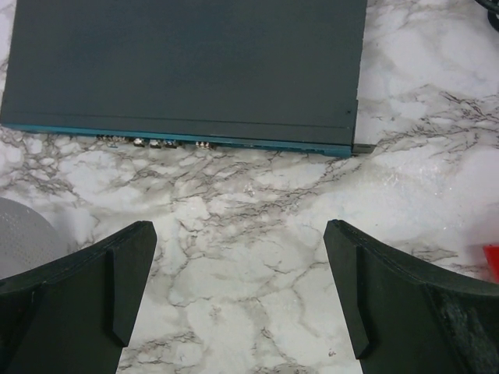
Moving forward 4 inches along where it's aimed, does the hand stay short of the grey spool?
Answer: no
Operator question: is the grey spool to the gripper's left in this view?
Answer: yes
